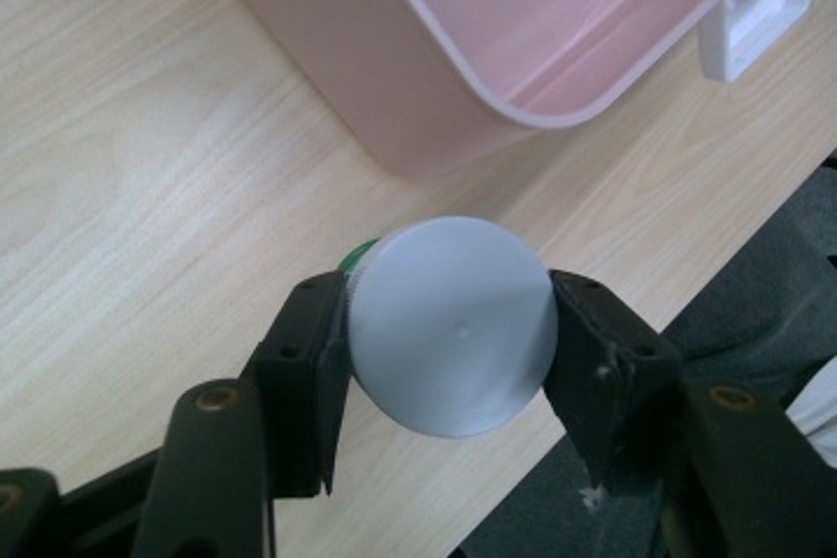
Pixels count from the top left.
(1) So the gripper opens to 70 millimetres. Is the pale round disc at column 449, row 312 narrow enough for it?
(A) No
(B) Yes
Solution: B
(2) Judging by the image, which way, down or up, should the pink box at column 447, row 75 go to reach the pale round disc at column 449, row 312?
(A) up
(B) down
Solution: B
